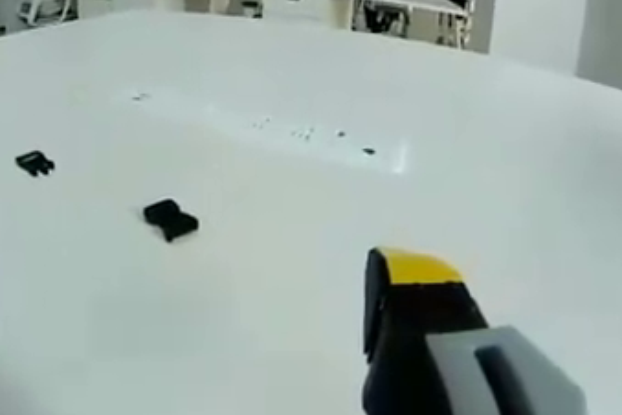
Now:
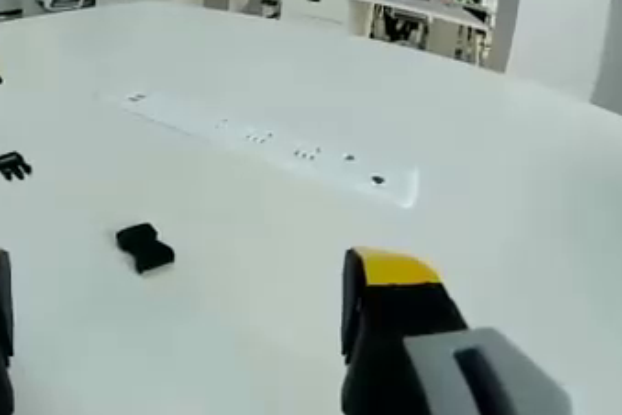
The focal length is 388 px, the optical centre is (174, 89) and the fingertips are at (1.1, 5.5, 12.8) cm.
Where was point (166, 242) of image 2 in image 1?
[189, 213]
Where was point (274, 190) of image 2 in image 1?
[278, 166]
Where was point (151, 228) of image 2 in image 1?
[173, 203]
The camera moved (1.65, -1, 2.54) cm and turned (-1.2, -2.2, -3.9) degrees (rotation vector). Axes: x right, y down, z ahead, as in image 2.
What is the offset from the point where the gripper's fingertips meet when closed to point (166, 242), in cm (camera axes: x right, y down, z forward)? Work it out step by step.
Match in image 1: (189, 213)
Lens distortion: too large to triangulate
Estimated depth ≈ 19.1 cm
Right of the camera ≈ -0.4 cm
Down from the camera ≈ 7.9 cm
Offset = (right, down, depth) - fingertips = (-0.4, 7.9, 19.1) - (1.1, 5.5, 12.8) = (-1.5, 2.4, 6.3) cm
Between the fingers? no
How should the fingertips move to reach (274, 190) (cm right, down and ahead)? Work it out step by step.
Match in image 1: (278, 166)
Lens distortion: small
Without the rotation = (278, 166) rotated by (1.2, 2.2, 3.9) degrees = (288, 166)
Disparity in y = 166 - 190 = -24 px
Pixels from centre = 166 - 89 = 77 px
Depth = (focal length · move down - pixels from centre · move ahead) / disparity = (388 · (-1) - 77 · 2.54) / (-24) = (-388 - 195.58) / (-24) = -583.58 / (-24) = 24.3 cm
Right of the camera ≈ 6.6 cm
Down from the camera ≈ 6.6 cm
Offset = (right, down, depth) - fingertips = (6.6, 6.6, 24.3) - (1.1, 5.5, 12.8) = (5.5, 1.1, 11.5) cm
Between the fingers? no
